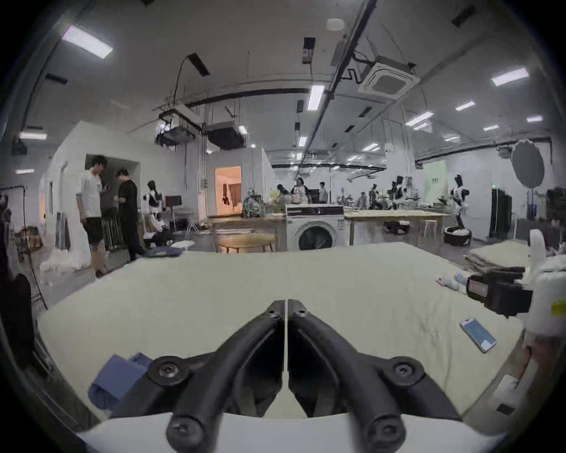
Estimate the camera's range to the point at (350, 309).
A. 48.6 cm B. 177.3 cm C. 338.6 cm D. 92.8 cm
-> A
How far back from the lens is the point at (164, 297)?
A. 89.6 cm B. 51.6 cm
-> B
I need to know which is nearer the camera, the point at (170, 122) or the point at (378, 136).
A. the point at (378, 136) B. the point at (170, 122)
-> B
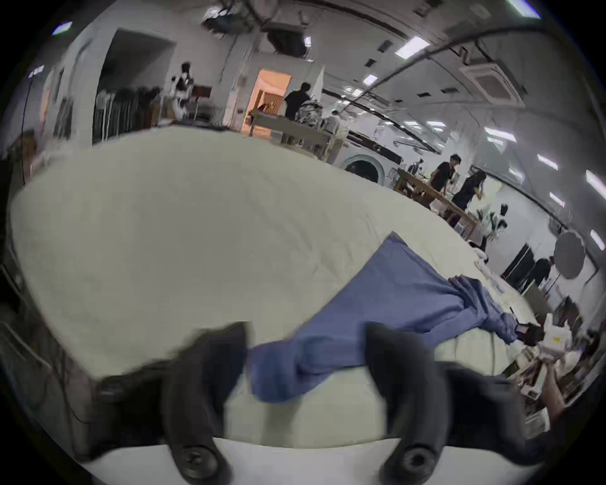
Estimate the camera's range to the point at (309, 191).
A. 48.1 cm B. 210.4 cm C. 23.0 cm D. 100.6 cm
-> A
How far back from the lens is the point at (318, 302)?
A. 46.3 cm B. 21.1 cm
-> B
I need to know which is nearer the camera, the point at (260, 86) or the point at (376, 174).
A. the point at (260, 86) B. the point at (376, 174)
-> B
